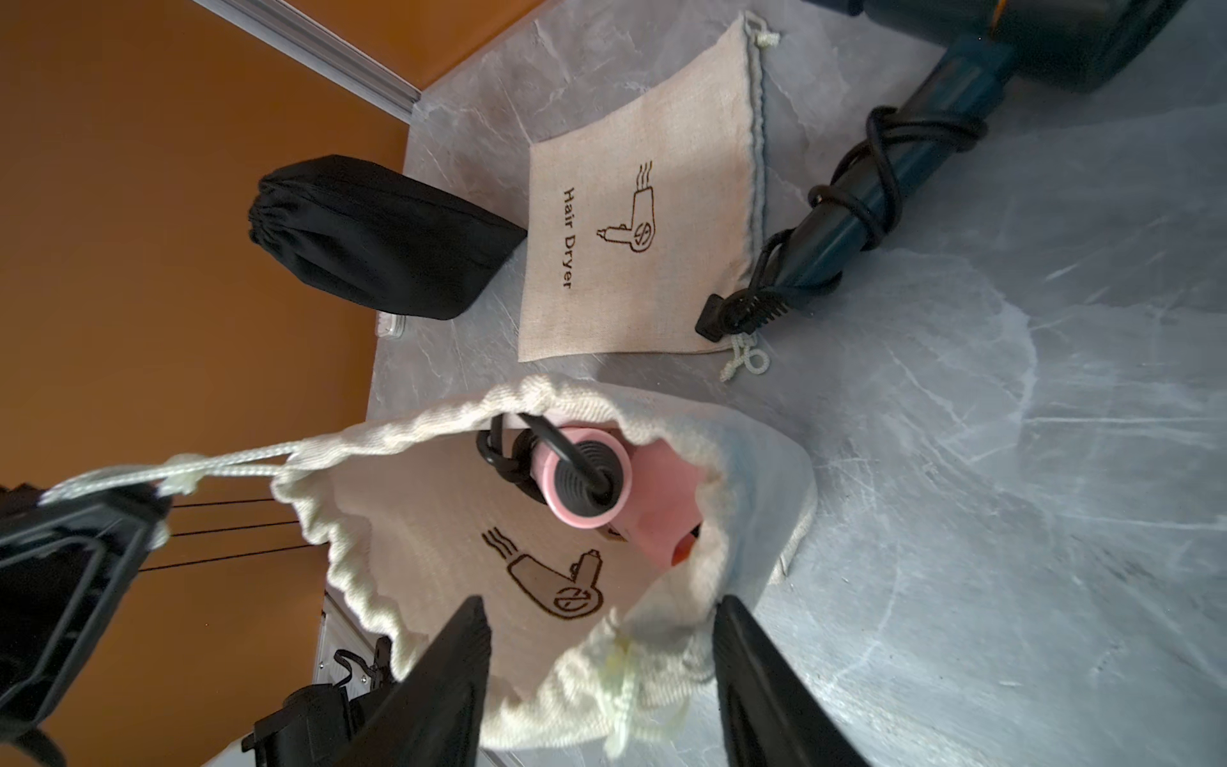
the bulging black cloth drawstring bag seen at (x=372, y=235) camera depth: 37.9 cm.
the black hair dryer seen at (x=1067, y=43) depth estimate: 17.1 cm.
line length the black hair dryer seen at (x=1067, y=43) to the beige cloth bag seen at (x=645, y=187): 24.0 cm.
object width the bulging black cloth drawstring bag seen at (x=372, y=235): 12.7 cm.
